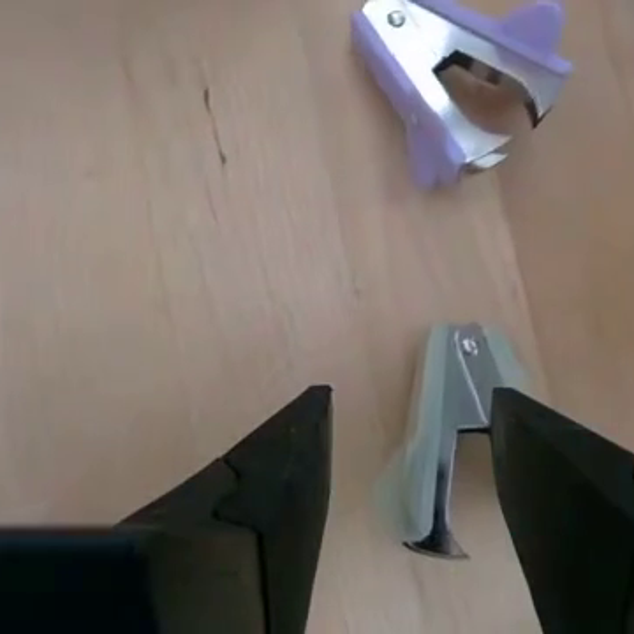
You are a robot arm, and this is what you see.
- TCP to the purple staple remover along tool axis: 2.5 inches
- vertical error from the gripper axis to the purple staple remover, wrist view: up 2.8 inches
